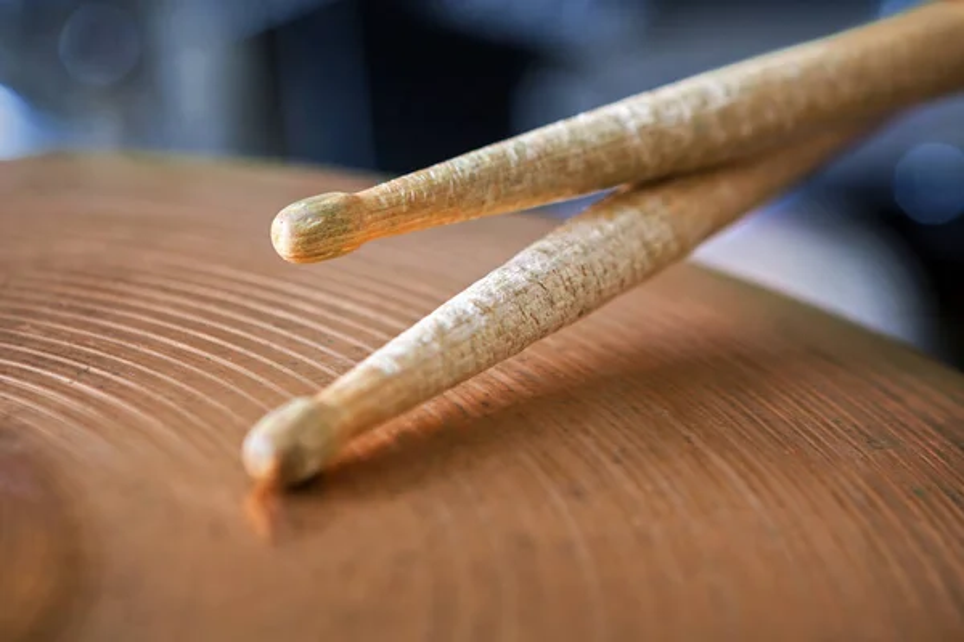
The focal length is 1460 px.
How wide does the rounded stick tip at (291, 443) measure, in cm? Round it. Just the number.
1
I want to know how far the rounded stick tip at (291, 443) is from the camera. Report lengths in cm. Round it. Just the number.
20
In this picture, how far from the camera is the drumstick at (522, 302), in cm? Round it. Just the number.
24
